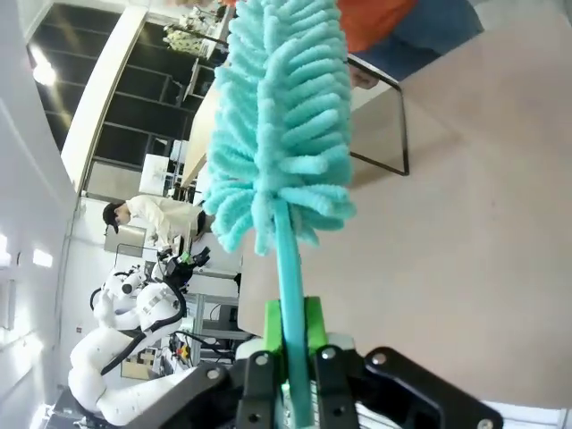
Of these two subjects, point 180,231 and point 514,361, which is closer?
point 514,361

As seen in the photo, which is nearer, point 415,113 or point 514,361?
point 514,361

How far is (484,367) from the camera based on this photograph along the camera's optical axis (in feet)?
1.20

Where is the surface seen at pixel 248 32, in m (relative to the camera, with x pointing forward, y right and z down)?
(0.172, -0.024, -0.114)

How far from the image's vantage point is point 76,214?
5.28 meters

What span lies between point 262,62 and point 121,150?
6.73 metres

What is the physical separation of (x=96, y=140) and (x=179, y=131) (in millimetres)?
1787

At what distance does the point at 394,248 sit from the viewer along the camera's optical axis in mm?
578

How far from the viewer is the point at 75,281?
505.1 centimetres

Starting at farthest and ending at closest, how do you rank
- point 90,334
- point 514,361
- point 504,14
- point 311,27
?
point 504,14 > point 90,334 > point 514,361 > point 311,27

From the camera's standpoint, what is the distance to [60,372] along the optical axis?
4487 mm

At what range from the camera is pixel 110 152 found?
18.841 feet

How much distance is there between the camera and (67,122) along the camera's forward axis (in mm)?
5113

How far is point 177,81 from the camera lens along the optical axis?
6449mm

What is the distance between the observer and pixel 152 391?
0.77 metres

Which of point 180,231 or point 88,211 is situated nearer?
point 180,231

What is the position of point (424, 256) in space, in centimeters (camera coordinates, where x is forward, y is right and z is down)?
(51.3, 23.3, 6.0)

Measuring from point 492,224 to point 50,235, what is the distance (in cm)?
521.8

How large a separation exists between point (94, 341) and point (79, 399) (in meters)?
0.20

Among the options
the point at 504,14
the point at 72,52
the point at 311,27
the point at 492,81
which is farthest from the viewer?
the point at 72,52

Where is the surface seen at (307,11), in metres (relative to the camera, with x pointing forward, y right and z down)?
(0.165, 0.013, -0.125)

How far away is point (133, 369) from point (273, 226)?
11.519 ft

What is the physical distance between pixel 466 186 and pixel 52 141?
4309 millimetres
